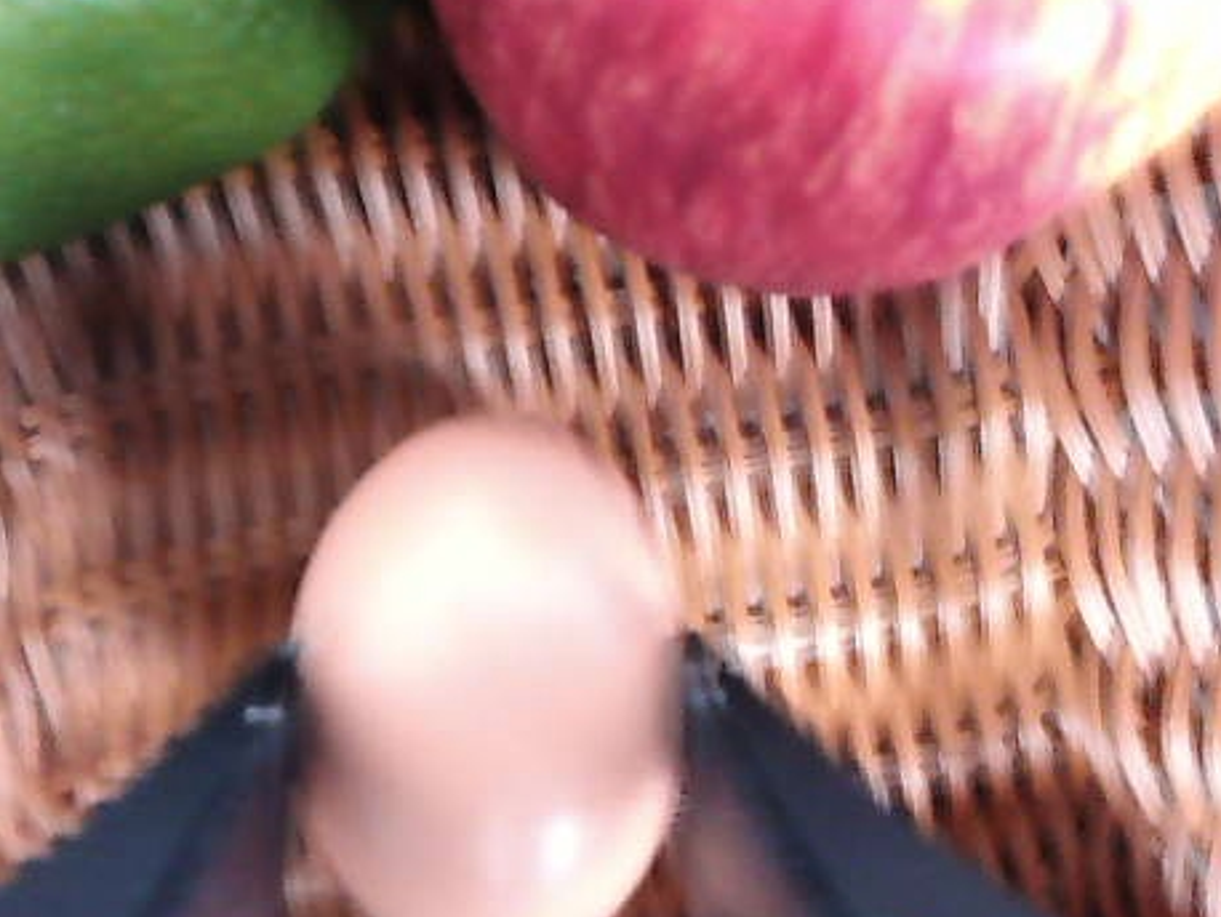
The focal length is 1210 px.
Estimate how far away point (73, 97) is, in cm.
10.3
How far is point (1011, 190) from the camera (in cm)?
8.2
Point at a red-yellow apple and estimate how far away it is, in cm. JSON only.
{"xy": [814, 17], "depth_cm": 7.3}
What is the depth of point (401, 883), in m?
0.108
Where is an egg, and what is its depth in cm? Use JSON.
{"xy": [486, 617], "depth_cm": 10.9}
